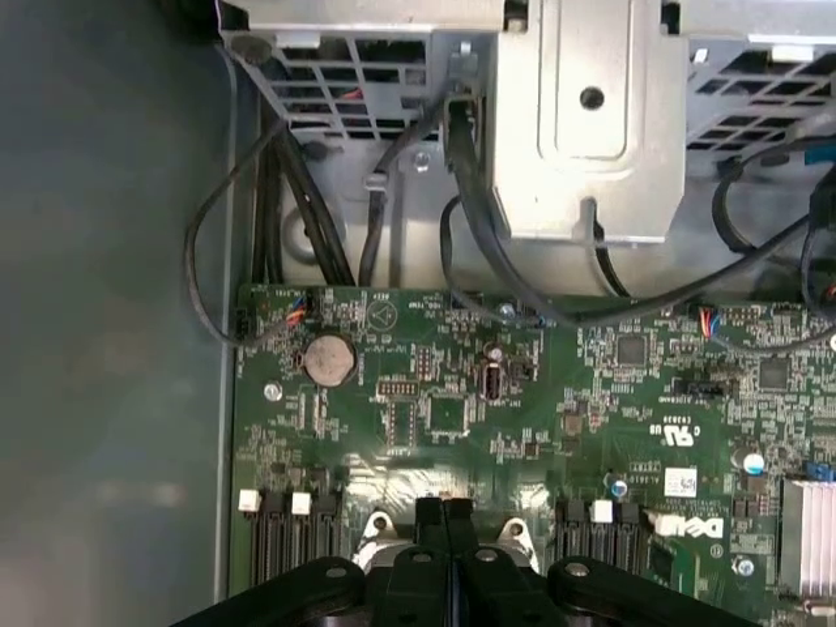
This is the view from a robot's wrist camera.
The depth of the coin battery is 20.7 cm.
The estimated width of the coin battery is 2.0 cm.
